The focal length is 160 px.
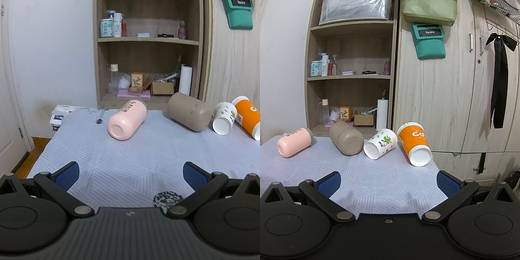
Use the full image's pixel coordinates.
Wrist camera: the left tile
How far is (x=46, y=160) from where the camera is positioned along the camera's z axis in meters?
0.29

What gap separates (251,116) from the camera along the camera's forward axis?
35.4cm

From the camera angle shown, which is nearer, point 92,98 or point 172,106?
point 172,106

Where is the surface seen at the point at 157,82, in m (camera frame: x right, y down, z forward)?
(0.148, -0.257, 0.846)

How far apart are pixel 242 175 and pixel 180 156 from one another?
5.37 inches

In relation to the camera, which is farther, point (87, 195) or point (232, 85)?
point (232, 85)

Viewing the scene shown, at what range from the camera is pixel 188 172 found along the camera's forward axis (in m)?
0.13

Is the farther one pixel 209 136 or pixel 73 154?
pixel 209 136

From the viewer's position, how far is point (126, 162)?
0.957 feet

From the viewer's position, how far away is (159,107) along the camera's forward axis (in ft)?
2.46

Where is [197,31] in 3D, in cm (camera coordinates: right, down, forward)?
(31.0, -44.8, 59.3)

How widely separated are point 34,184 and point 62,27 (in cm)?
119.7

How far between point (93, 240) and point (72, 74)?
3.958 ft

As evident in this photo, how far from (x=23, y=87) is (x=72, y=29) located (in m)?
0.66

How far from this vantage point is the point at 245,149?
31.5 cm

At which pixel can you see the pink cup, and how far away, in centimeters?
(126, 123), 32.7 centimeters

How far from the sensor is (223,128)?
363 millimetres

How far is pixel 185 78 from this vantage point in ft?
2.43
